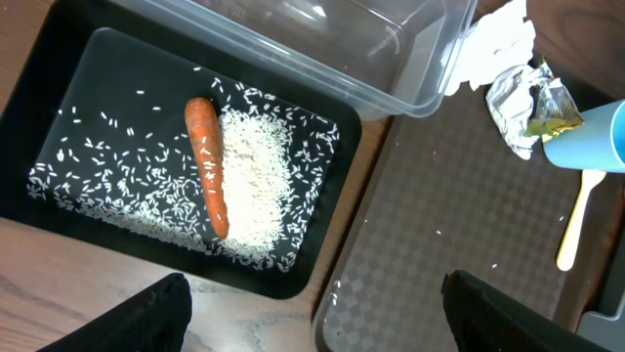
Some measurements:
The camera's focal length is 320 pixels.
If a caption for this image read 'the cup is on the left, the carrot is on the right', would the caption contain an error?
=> yes
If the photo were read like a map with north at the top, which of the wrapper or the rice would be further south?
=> the rice
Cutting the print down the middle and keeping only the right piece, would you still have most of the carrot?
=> no
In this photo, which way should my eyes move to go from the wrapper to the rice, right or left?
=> left
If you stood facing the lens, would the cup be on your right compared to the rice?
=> no
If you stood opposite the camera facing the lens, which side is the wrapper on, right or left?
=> left
